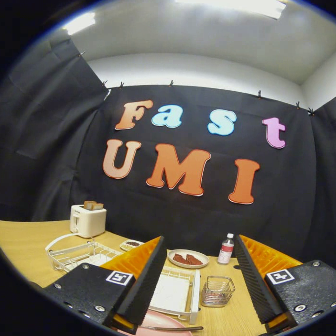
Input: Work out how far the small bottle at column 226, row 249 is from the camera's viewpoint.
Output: The small bottle at column 226, row 249 sits about 55.4 cm away.
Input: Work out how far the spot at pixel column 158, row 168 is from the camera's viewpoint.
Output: The spot at pixel column 158, row 168 sits about 91.9 cm away.
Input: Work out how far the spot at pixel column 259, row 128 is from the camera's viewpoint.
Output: The spot at pixel column 259, row 128 sits about 87.1 cm away.
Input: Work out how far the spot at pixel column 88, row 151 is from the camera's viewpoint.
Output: The spot at pixel column 88, row 151 sits about 107.3 cm away.
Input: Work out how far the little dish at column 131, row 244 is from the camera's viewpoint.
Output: The little dish at column 131, row 244 sits about 65.7 cm away.
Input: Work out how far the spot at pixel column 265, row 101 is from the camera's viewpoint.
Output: The spot at pixel column 265, row 101 sits about 93.6 cm away.
